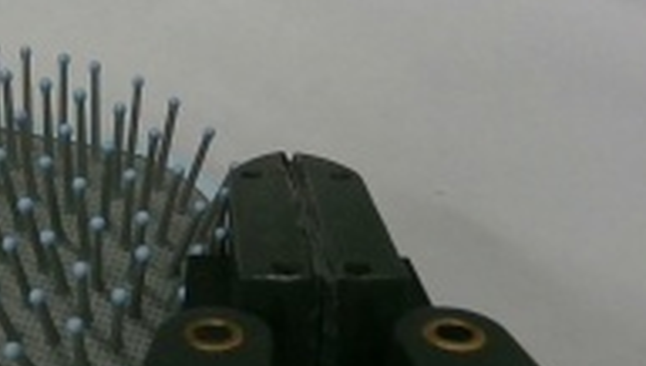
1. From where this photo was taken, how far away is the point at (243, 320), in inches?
About 2.8 inches.
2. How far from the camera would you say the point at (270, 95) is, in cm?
That's 15.1 centimeters.
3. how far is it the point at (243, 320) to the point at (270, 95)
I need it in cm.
roughly 8.6 centimeters
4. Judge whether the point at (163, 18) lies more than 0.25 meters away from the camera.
Nope
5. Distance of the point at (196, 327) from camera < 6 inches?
Yep
